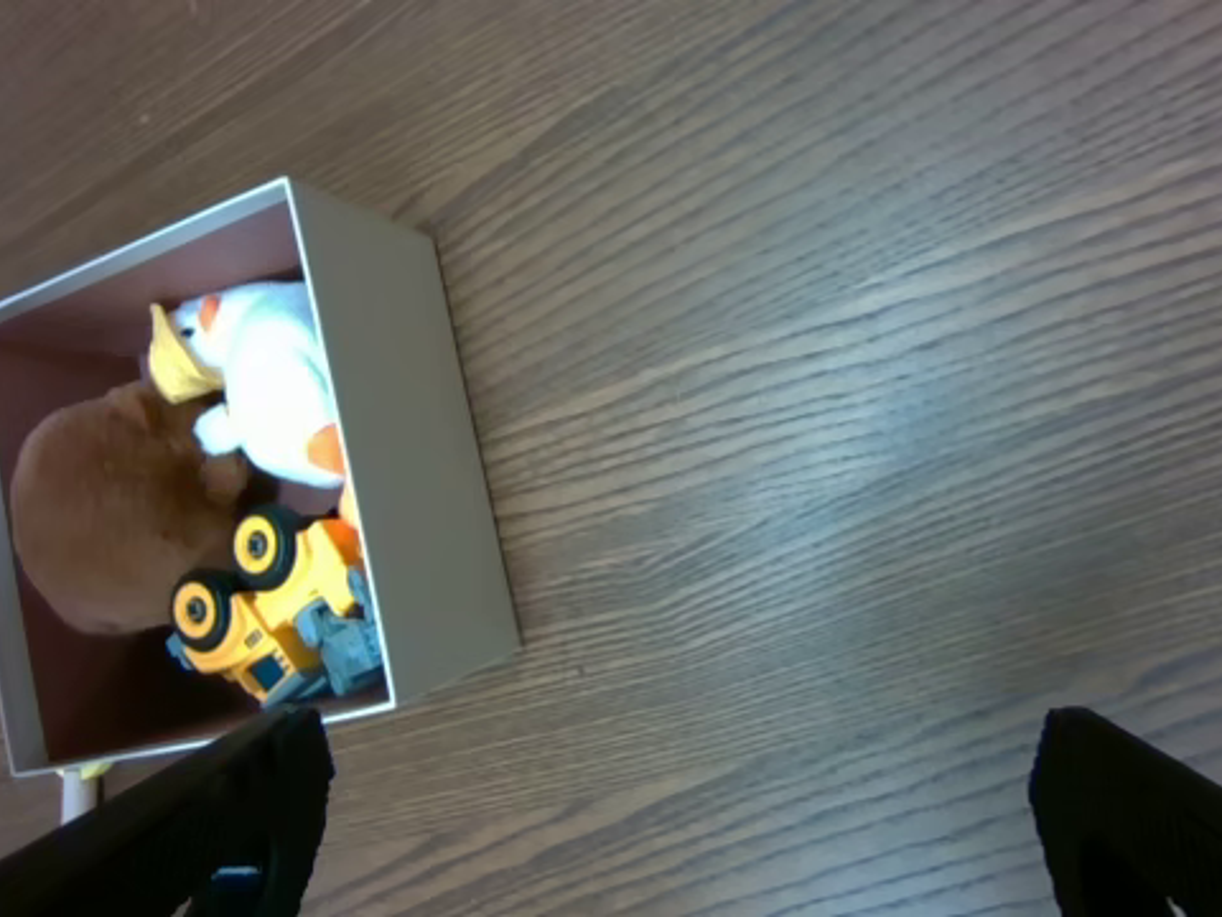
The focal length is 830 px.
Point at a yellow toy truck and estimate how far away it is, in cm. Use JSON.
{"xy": [276, 632], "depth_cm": 33.4}
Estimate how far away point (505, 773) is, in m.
0.368
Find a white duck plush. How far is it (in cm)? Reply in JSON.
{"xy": [235, 345], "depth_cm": 33.4}
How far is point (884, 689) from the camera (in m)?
0.318
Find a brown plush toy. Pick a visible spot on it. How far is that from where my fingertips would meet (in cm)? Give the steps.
Where the fingertips would meet: at (665, 758), depth: about 9.5 cm
Brown plush toy: at (123, 495), depth: about 34.2 cm
Ahead = object depth - fingertip depth = 34.2 - 9.5 = 24.7 cm
Right of the fingertips: about -22.6 cm
Down from the fingertips: about -1.8 cm
Straight-line distance = sqrt(ahead^2 + right^2 + down^2) = sqrt(24.7^2 + (-22.6)^2 + (-1.8)^2) = 33.5 cm
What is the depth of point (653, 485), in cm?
34.7
